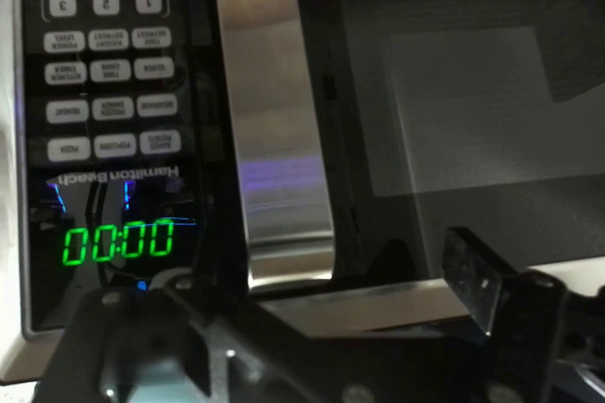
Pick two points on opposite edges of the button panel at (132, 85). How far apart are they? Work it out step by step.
Actual size ≈ 7.1 cm
Edges: (25, 85), (193, 85)
Size in pixels = 193 − 25 = 168 px
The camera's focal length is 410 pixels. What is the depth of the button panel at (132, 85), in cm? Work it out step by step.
Depth = focal length × actual size / size in pixels = 410 × 7.1 / 168 = 17.3 cm
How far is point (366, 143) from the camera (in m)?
0.186
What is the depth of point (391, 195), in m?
0.183
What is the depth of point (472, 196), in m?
0.188
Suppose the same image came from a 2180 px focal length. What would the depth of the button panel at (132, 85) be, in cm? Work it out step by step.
Depth = focal length × actual size / size in pixels = 2180 × 7.1 / 168 = 92.1 cm
